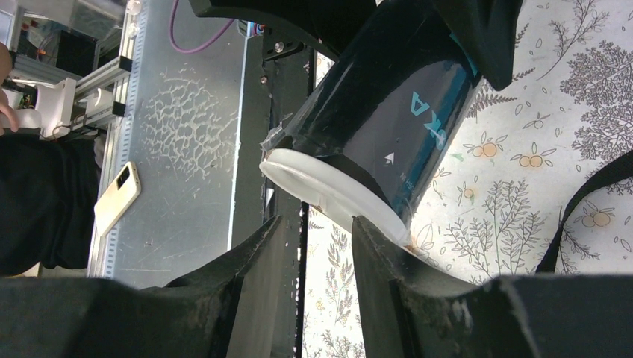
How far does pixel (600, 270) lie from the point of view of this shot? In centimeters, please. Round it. about 23 centimeters
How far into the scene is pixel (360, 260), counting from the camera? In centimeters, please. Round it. about 12 centimeters
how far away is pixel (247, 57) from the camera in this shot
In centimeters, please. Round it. about 49 centimeters
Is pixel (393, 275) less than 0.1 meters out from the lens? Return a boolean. true
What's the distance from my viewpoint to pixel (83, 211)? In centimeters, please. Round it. about 84 centimeters
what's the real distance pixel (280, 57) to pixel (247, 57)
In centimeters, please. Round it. about 7 centimeters
